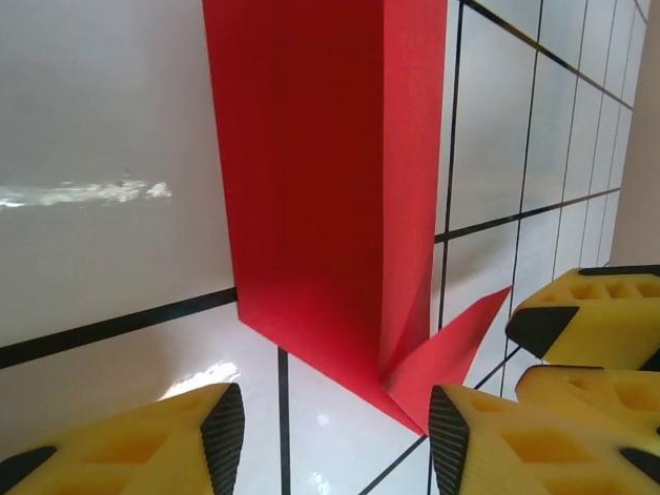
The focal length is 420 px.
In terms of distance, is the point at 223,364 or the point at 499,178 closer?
the point at 223,364

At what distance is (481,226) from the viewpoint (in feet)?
0.721

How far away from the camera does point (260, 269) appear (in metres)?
0.103

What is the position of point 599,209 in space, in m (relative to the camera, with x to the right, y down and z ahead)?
(0.301, -0.042, 0.460)

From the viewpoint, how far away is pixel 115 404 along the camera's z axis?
3.46 inches

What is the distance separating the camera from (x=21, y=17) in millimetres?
67

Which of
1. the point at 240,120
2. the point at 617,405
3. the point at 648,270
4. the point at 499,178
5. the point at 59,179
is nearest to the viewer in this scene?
the point at 59,179

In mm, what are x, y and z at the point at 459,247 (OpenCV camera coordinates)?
(64, 0, 203)

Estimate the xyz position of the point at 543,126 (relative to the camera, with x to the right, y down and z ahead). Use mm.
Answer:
(141, -79, 272)

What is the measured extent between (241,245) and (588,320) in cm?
13.5

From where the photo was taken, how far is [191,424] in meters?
0.071

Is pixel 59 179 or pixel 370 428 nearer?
pixel 59 179

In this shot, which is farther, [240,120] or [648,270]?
[648,270]

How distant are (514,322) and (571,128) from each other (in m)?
0.231

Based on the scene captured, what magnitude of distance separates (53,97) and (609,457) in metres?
0.107

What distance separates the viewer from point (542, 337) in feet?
0.543

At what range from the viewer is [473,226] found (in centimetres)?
21.2

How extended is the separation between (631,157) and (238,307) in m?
0.682

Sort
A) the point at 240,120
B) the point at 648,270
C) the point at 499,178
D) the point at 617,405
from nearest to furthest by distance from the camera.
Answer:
the point at 240,120 < the point at 617,405 < the point at 648,270 < the point at 499,178

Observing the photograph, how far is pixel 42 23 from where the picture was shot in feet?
0.228

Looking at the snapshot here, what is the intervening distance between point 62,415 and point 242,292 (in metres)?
0.045

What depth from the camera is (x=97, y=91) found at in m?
0.077

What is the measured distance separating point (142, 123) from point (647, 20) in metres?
0.719
